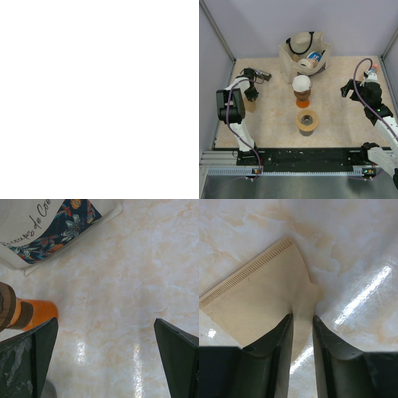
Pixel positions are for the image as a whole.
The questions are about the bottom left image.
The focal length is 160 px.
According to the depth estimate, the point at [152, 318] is 32.0 centimetres from the camera.
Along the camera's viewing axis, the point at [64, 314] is 40.9 centimetres out.
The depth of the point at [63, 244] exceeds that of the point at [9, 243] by 9.9 centimetres.
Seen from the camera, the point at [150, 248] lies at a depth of 36.0 centimetres.
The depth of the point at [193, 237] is 32.7 centimetres.
